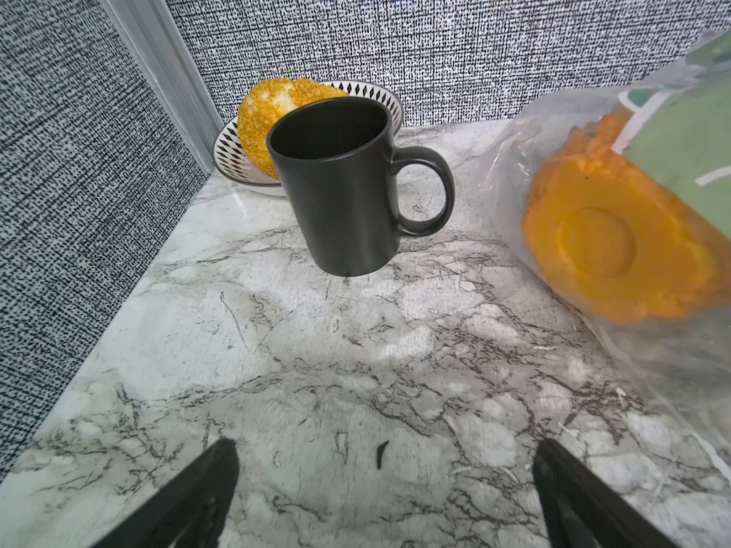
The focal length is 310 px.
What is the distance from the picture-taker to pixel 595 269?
0.501ft

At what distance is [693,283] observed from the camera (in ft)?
0.378

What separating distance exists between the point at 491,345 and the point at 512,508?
81 mm

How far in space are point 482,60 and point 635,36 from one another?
17.0cm

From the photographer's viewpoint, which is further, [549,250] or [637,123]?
[549,250]

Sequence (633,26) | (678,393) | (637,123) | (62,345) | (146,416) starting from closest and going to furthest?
1. (637,123)
2. (678,393)
3. (146,416)
4. (62,345)
5. (633,26)

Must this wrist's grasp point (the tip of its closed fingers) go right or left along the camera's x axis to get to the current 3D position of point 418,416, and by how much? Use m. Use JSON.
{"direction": "right", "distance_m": 0.026}

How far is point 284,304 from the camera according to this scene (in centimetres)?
23.1

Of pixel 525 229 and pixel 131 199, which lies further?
pixel 131 199

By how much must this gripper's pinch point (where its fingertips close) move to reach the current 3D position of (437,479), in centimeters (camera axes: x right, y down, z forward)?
(3.2, 4.6, 5.9)

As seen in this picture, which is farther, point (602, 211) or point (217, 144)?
point (217, 144)

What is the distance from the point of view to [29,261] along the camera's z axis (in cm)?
27.0

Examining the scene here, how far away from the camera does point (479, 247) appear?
0.784 feet

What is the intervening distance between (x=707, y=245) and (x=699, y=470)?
0.358ft

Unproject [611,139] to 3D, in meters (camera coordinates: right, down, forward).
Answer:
(0.111, -0.057, 0.133)

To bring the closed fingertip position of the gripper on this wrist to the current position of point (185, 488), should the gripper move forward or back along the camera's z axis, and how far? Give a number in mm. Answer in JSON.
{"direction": "back", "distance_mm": 24}

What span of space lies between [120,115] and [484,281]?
424 mm

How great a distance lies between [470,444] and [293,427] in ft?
0.327

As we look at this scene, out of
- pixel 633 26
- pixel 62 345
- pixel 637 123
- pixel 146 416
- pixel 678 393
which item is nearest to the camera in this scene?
pixel 637 123

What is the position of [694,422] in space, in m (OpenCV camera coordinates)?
(0.172, 0.073, 0.150)

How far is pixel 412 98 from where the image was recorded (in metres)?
0.407

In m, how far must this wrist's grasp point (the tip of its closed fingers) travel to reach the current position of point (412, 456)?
0.080

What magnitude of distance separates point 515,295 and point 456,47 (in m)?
0.311

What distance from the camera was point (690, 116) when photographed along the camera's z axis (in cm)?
12.2

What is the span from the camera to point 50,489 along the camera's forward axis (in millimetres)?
177

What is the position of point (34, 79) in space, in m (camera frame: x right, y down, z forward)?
(-0.299, -0.165, 0.297)

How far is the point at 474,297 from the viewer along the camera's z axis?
8.37 inches
